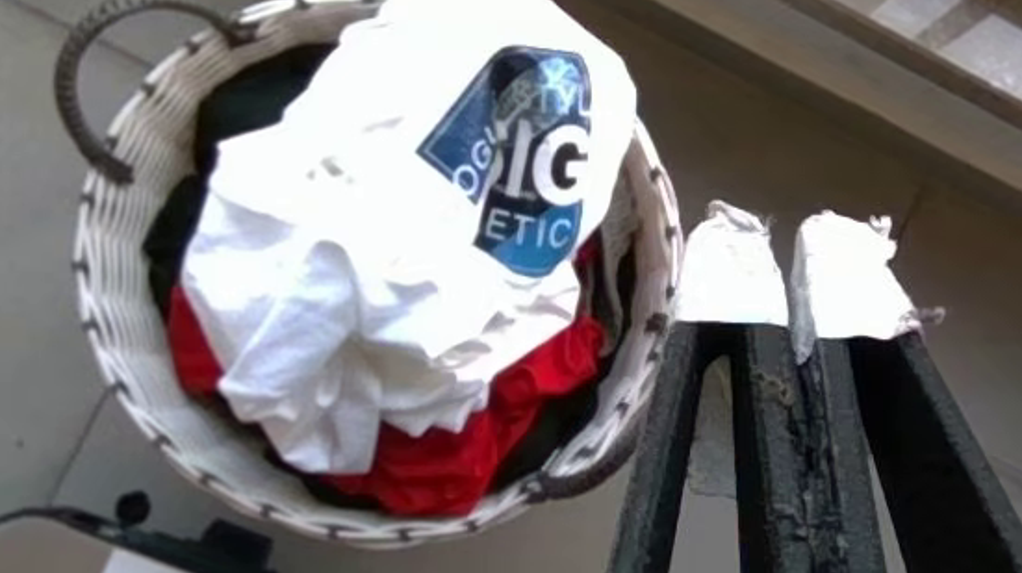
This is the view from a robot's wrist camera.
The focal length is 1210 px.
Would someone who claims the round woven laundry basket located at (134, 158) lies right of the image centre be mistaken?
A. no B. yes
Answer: B
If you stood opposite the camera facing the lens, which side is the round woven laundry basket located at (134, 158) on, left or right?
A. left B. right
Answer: B
